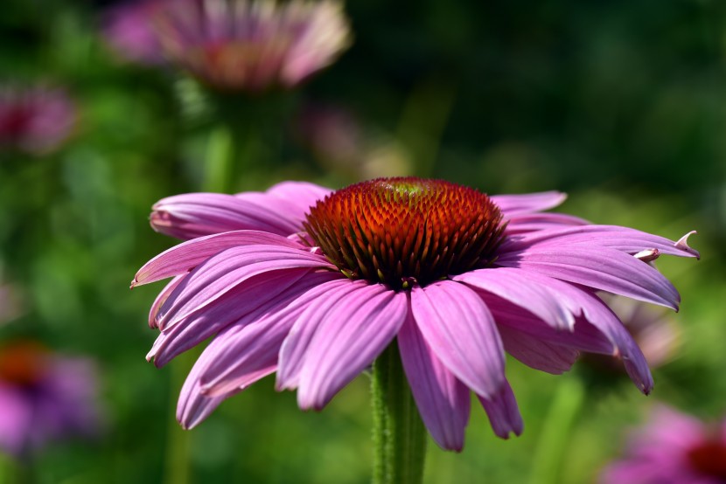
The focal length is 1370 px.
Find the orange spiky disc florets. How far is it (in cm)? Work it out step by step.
Location: (406, 230)
Edges: (306, 228), (502, 230)
Span in pixels = sqrt((502 - 306)^2 + (230 - 228)^2) = 196 px
Physical span: about 3.4 cm
Depth = focal length * physical span / span in pixels = 1370 * 3.4 / 196 = 23.8 cm
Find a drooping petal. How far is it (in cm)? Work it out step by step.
Location: (601, 239)
Edges: (510, 239), (697, 252)
Span in pixels = sqrt((697 - 510)^2 + (252 - 239)^2) = 187 px
Physical span: about 3.2 cm
Depth = focal length * physical span / span in pixels = 1370 * 3.2 / 187 = 23.4 cm
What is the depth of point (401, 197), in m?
0.246
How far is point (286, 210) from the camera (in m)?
0.261
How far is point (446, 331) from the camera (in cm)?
20.4
